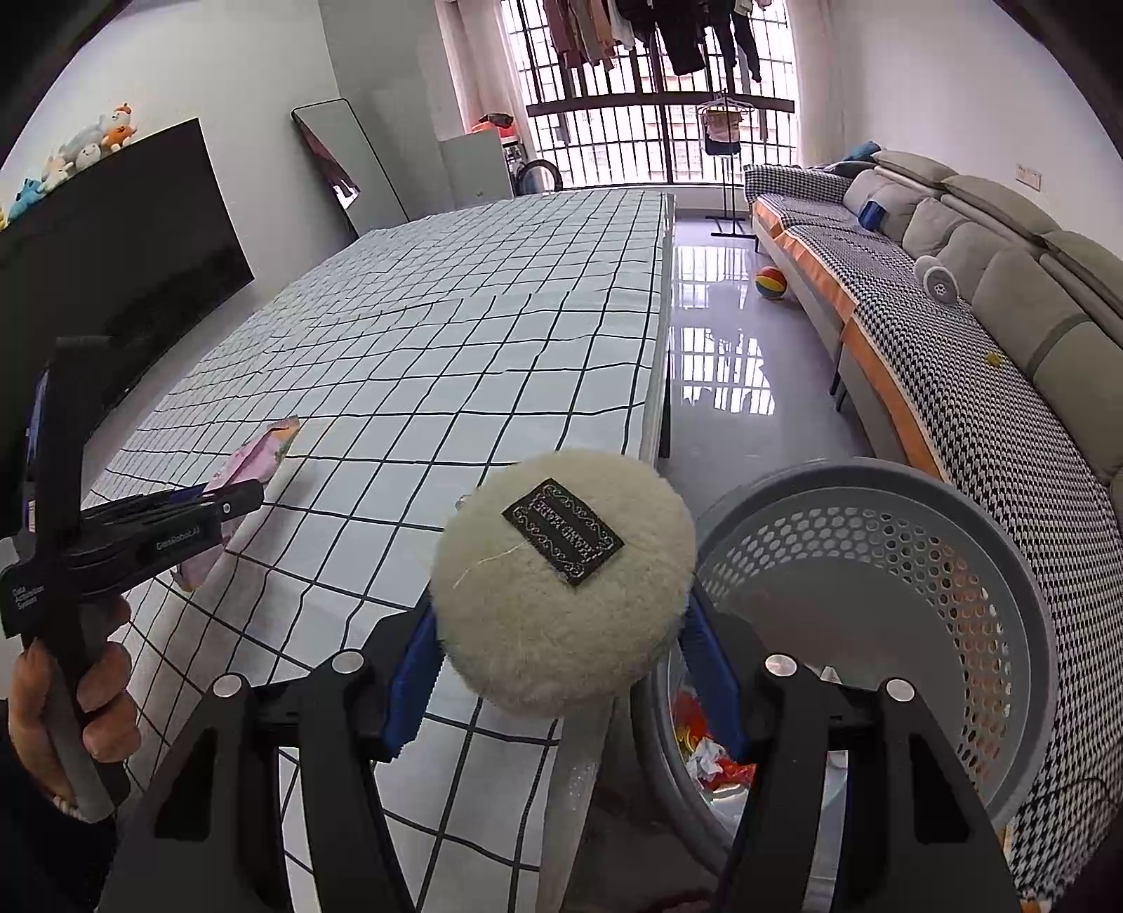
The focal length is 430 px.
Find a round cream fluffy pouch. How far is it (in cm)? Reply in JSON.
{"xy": [554, 590], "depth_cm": 8.9}
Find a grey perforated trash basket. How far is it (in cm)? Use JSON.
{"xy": [912, 562], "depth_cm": 23.7}
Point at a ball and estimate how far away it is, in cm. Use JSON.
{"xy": [770, 280], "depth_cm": 182.3}
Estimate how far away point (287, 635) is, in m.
0.184
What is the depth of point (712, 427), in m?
1.317
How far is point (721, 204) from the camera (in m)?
2.908
